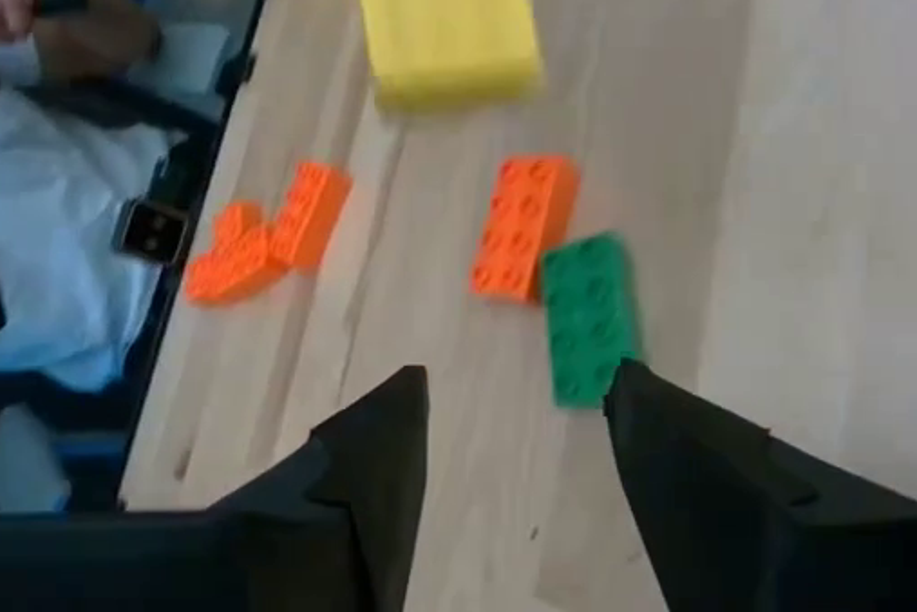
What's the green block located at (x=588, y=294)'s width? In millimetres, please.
Around 35 millimetres, I'd say.
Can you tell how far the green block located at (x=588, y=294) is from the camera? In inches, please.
Approximately 8.8 inches.
